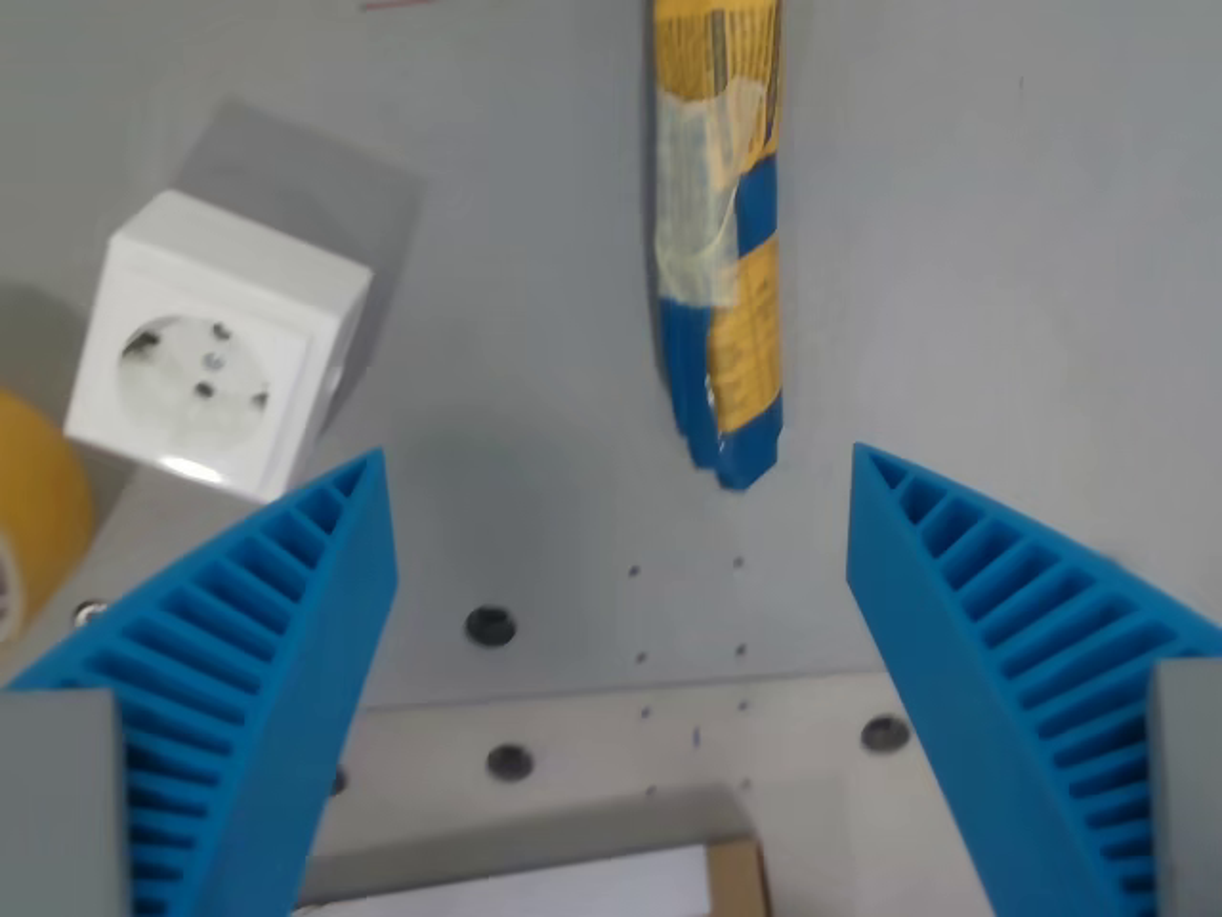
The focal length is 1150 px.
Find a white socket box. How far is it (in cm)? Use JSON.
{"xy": [222, 325], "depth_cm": 31.1}
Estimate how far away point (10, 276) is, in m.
0.352
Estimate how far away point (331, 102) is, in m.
0.331
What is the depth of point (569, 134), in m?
0.336
